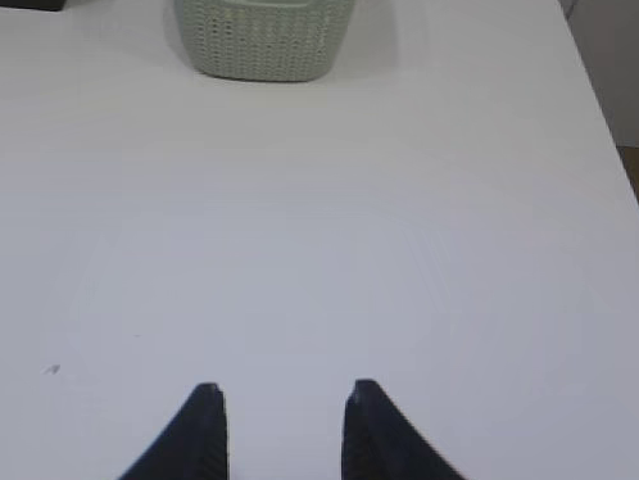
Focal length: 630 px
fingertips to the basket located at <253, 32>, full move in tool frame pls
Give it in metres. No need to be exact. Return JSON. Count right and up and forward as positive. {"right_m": -0.01, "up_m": 0.04, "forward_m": 0.41}
